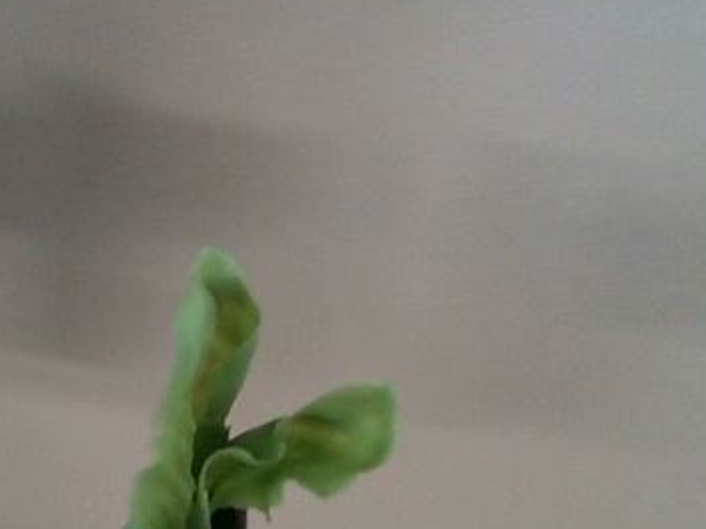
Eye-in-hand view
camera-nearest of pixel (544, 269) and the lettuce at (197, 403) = the lettuce at (197, 403)
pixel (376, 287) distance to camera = 27.2 cm
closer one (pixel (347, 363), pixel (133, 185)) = pixel (133, 185)
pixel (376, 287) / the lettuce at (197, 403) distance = 13.7 cm
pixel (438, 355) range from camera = 28.7 cm
